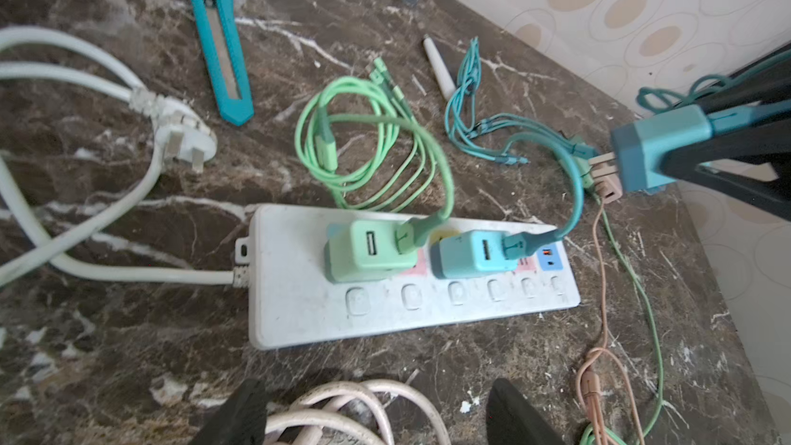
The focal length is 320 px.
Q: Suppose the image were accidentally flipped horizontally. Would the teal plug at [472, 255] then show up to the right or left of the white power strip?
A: left
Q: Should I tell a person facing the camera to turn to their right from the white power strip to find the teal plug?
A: no
